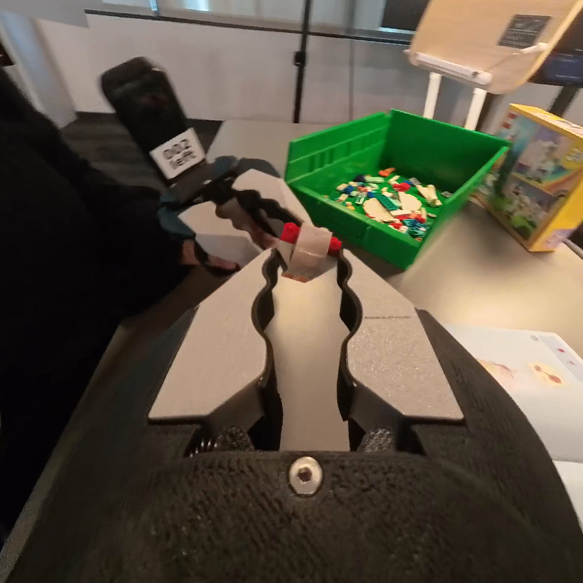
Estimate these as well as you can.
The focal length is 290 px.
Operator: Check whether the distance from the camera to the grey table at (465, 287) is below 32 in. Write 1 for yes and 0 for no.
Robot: 1
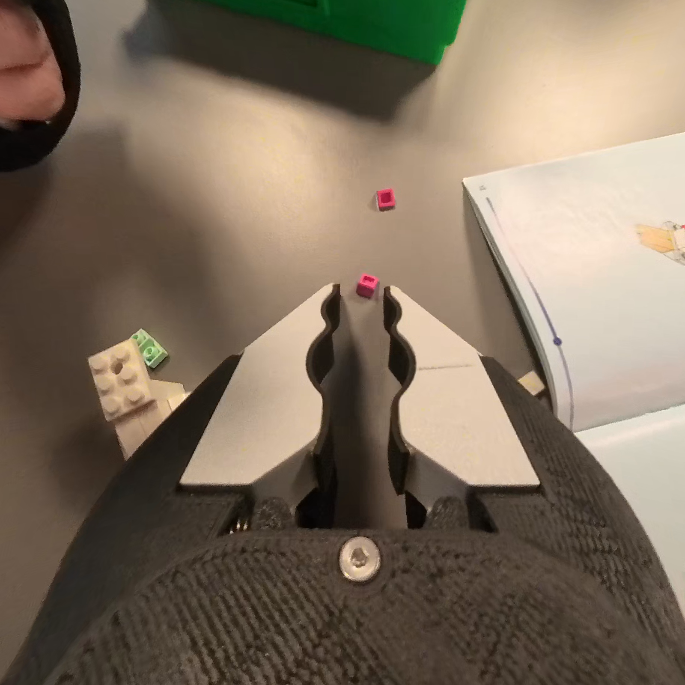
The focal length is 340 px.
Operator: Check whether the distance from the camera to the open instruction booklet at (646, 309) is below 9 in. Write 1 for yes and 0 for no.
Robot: 1
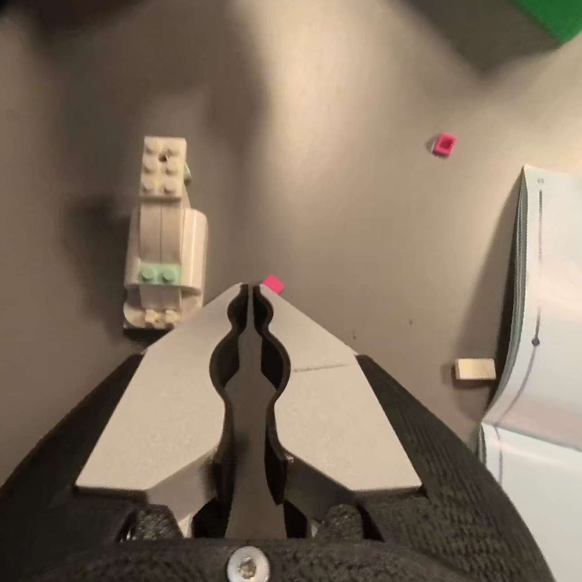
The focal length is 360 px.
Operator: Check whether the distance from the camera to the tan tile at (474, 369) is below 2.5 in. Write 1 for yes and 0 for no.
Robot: 0
